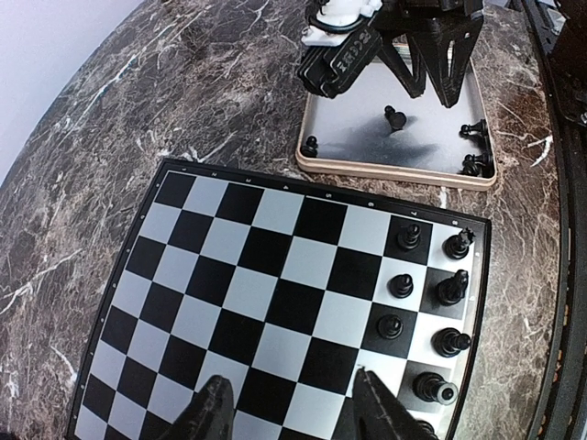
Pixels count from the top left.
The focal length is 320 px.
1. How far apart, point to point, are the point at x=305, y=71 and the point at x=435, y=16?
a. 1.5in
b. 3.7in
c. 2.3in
b.
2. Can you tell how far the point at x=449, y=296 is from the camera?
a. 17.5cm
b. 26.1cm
a.
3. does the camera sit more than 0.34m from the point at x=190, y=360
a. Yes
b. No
b.
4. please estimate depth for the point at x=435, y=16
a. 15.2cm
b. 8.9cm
a.
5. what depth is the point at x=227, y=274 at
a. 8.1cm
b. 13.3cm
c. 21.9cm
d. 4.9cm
c.
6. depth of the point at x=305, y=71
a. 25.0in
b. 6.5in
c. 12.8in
b.
